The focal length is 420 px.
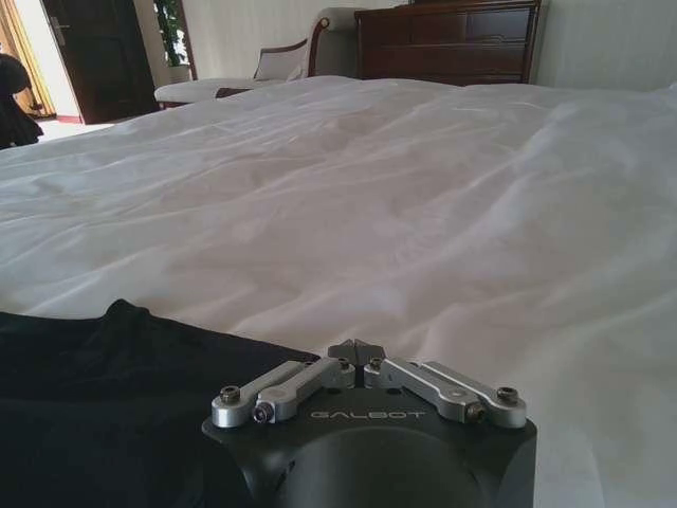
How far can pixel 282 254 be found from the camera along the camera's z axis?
387 millimetres

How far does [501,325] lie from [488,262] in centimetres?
8.5

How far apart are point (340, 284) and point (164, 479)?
0.614 ft

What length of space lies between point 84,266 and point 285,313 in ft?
0.693

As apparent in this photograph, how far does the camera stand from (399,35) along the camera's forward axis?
8.906 feet

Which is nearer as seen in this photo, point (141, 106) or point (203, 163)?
point (203, 163)

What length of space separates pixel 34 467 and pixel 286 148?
564mm

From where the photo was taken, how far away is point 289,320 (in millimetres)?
306

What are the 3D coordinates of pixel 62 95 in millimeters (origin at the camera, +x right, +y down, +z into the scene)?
(-2811, -1668, 4252)

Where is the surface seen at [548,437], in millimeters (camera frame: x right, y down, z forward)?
(103, 87, 198)

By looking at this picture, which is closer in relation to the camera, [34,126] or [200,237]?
[200,237]

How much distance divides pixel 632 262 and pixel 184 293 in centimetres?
36.5

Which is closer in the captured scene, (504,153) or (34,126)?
(504,153)

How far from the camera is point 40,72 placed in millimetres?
4231

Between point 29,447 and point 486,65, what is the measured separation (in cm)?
287.0

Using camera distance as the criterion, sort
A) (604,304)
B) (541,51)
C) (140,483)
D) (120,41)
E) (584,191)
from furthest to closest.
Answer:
(120,41)
(541,51)
(584,191)
(604,304)
(140,483)

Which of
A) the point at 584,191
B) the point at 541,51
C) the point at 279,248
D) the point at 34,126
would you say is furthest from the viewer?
the point at 34,126

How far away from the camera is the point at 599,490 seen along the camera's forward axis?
175 millimetres

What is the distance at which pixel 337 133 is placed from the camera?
0.764m

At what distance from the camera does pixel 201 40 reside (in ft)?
13.238

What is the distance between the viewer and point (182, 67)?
201.91 inches

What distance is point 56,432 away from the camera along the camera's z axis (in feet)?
0.747

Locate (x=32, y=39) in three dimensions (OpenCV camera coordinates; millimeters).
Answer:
(-2989, -2148, 4071)
